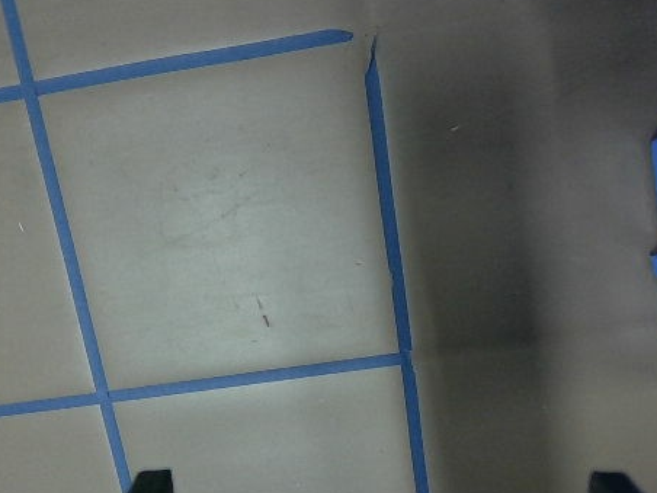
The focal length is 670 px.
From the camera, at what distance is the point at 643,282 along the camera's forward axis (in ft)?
1.58

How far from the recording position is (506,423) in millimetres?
509

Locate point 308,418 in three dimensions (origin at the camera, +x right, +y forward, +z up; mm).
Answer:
(-15, 513, -132)

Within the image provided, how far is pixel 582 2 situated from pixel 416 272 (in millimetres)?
207

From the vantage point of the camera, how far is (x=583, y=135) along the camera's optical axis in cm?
46.1

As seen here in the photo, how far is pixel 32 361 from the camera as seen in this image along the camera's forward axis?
1.670 feet

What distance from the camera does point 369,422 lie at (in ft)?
1.68

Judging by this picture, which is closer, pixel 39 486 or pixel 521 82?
pixel 521 82

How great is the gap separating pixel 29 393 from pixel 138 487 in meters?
0.44

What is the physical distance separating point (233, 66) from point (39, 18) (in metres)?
0.13

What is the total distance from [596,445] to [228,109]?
1.211ft

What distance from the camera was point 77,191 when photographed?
480 mm

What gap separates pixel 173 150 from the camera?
47.2cm

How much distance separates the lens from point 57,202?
0.48 metres

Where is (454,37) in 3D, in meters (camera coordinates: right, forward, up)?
(0.083, 0.450, 0.138)

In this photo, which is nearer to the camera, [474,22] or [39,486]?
[474,22]

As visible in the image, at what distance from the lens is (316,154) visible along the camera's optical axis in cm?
46.9

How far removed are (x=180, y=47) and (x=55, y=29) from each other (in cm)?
8.6

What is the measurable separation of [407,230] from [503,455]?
0.19 meters

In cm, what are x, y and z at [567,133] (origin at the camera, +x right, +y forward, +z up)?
(16.1, 46.1, 7.6)
